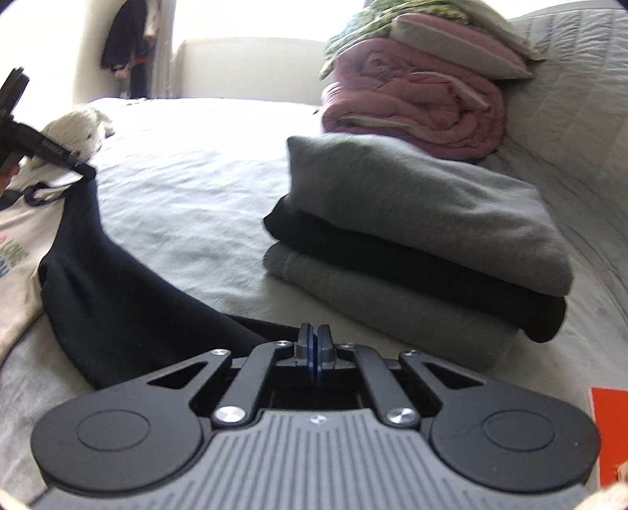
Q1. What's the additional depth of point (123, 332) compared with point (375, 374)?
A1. 8.1 cm

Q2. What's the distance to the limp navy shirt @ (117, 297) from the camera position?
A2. 17.9 cm

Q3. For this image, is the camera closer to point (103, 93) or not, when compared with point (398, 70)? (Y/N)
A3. N

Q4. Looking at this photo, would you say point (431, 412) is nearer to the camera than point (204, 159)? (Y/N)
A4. Y

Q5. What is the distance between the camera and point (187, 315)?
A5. 15.8 cm

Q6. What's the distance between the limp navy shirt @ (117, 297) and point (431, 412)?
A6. 21.1 cm

